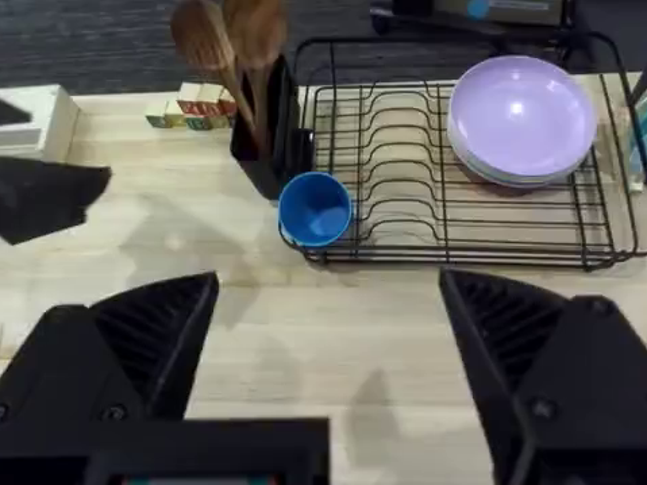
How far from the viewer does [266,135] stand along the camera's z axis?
57.1 centimetres

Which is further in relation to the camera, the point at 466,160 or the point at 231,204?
the point at 231,204

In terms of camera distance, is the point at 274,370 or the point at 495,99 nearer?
the point at 274,370

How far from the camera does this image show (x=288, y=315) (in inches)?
23.62

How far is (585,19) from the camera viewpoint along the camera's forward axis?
1567 millimetres

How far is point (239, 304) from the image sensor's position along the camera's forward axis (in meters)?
0.611

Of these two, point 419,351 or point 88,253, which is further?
point 88,253

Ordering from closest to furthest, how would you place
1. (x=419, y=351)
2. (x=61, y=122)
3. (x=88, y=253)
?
(x=419, y=351) → (x=88, y=253) → (x=61, y=122)

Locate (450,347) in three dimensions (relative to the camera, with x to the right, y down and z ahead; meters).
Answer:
(0.145, 0.121, 0.568)

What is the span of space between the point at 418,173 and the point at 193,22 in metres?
0.330

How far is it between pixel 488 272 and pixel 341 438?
0.850 feet

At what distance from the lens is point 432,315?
1.918ft

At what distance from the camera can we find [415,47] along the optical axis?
1743 millimetres

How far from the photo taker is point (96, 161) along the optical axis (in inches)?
28.21

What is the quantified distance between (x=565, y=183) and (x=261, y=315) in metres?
0.420

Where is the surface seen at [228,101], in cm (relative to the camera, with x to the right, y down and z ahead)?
(-12.8, -19.1, 66.7)

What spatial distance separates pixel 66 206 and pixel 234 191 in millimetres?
340

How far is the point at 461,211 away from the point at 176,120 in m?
0.422

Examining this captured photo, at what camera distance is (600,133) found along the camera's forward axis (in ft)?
2.151

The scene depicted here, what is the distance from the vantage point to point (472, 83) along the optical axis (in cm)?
62.5

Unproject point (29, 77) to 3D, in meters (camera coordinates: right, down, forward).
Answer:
(-1.176, -0.660, 1.959)

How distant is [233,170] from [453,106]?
0.305 meters

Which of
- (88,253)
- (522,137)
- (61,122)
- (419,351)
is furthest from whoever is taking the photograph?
(61,122)
